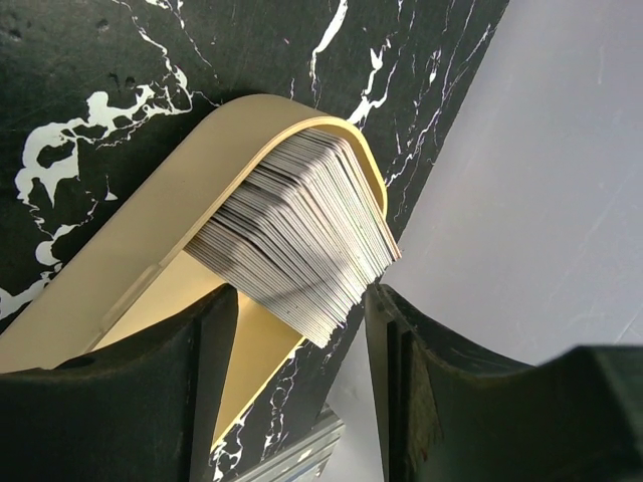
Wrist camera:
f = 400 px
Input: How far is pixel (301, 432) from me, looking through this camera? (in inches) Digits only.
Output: 15.3
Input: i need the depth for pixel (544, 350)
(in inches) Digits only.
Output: 11.8
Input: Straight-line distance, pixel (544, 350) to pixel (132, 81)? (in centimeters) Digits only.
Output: 31.9
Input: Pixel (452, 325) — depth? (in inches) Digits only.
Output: 13.7
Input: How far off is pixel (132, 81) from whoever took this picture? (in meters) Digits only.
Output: 0.127
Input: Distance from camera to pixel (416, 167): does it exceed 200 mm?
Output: Yes
